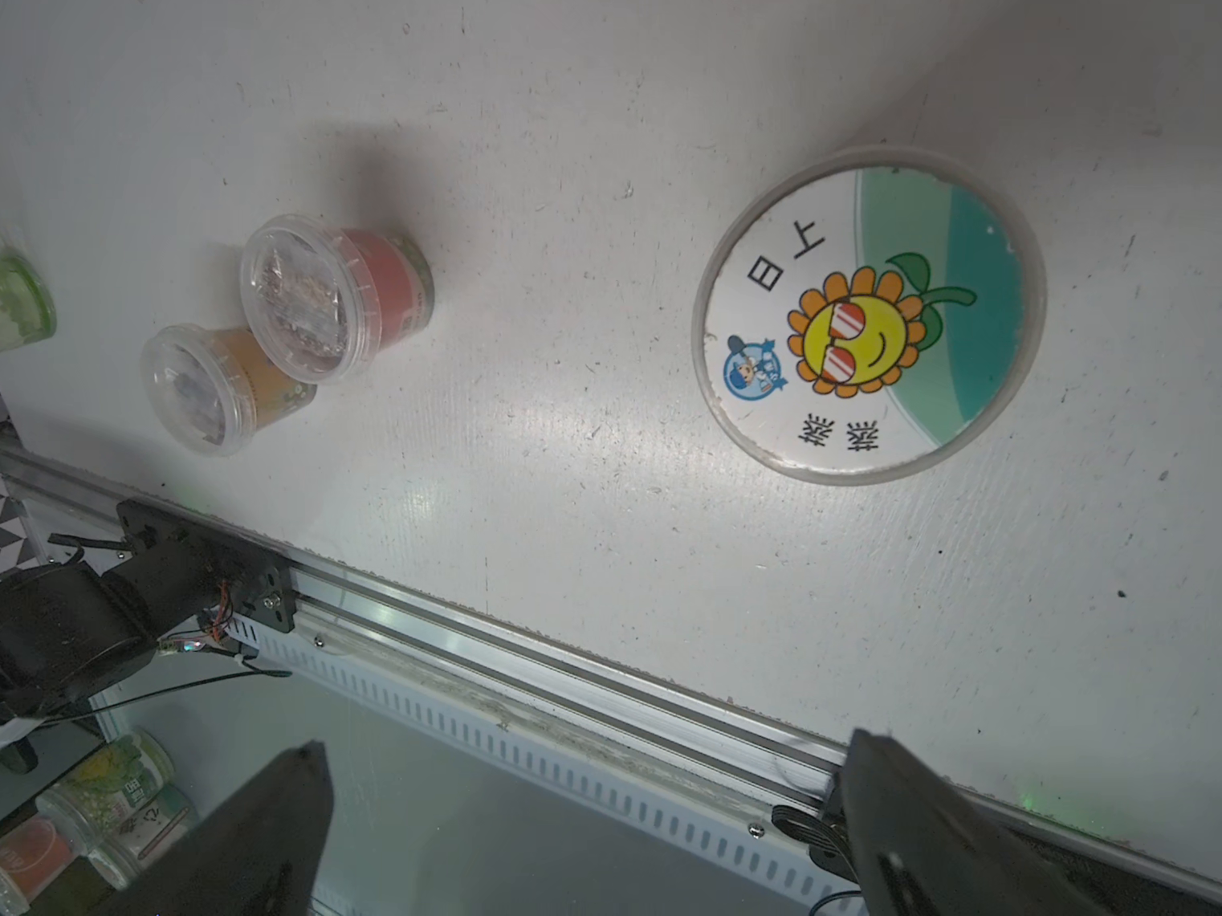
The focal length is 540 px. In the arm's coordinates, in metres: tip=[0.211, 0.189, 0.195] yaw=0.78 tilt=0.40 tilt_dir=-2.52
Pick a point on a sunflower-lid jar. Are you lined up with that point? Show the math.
Sunflower-lid jar: pixel (865, 317)
Going straight down, the gripper lands at: (703, 419)
Error right in the picture ≈ 0.046 m
Error up in the picture ≈ 0.060 m
Picture right, in the arm's axes = (cos(yaw), sin(yaw)) = (cos(0.78), sin(0.78)) = (0.711, 0.703)
Picture up, in the arm's axes = (-sin(yaw), cos(yaw)) = (-0.703, 0.711)
Move = error right * picture right + error up * picture up = 0.046 * (0.711, 0.703) + 0.060 * (-0.703, 0.711) = (-0.009, 0.075) m
New position = tip + move = (0.211, 0.189) + (-0.009, 0.075) = (0.202, 0.264) m
Distance to move = sqrt((-0.009)^2 + 0.075^2) = 0.076 m
Lined up (within 0.02 m)? 0.076 >= 0.02, so no
